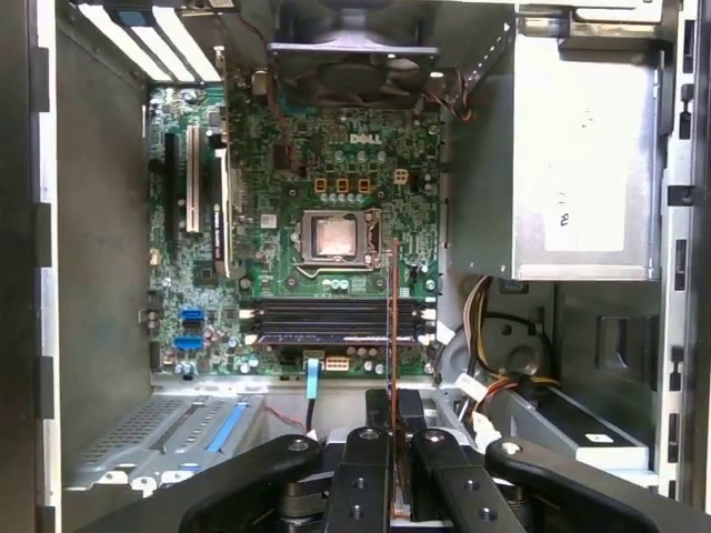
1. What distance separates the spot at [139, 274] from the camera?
35.4 centimeters.
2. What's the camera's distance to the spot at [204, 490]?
8.7 centimeters.
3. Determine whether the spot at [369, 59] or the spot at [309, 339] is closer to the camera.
The spot at [369, 59].
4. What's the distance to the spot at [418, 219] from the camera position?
37.3 centimeters.
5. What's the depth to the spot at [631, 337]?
23.9 centimeters.
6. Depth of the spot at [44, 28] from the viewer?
21.3 centimeters.
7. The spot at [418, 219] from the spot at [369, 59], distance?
15.5 centimeters.
